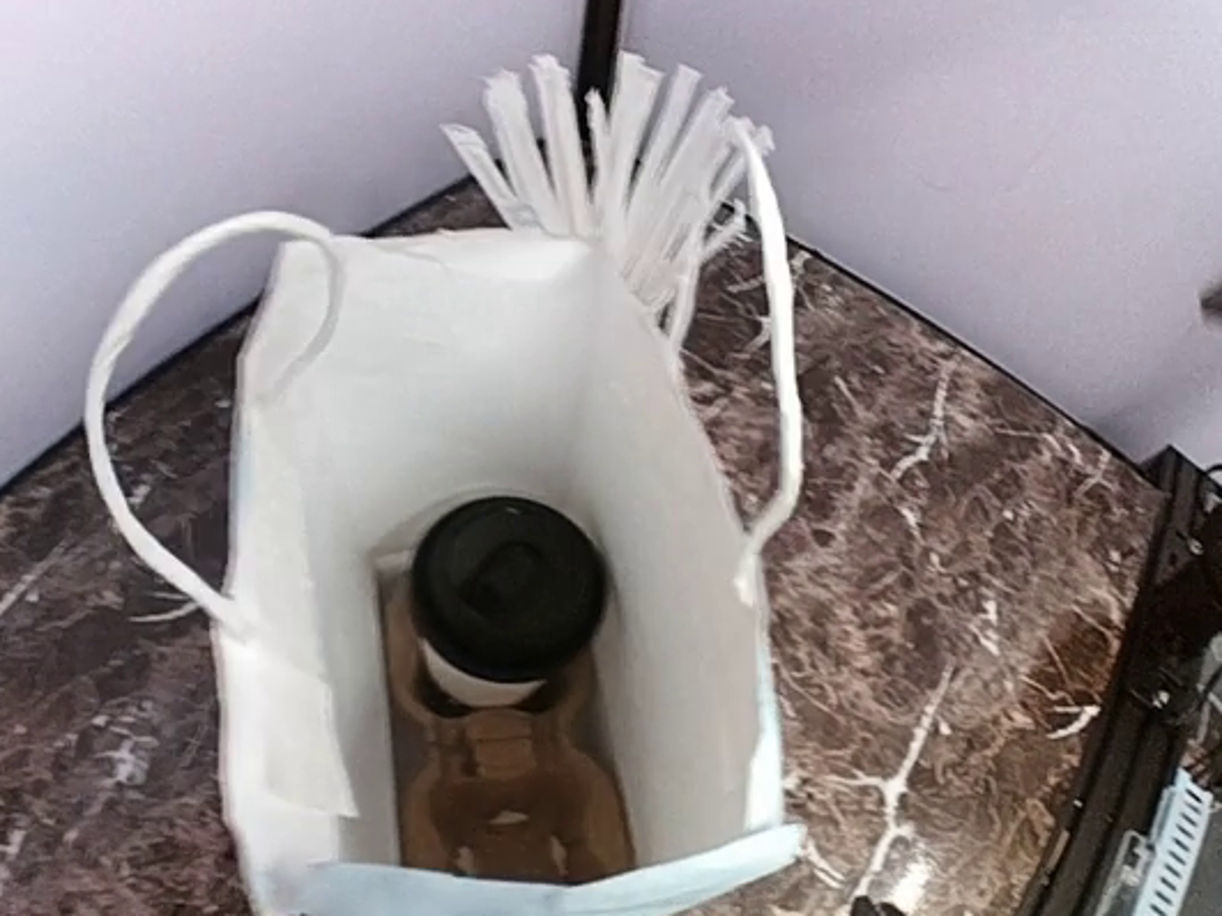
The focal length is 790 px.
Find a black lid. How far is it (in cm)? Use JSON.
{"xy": [507, 576], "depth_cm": 35.0}
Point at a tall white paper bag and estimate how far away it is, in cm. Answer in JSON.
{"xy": [431, 373], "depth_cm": 30.6}
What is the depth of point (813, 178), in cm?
72.8
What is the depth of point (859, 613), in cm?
49.4
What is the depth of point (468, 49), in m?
0.641
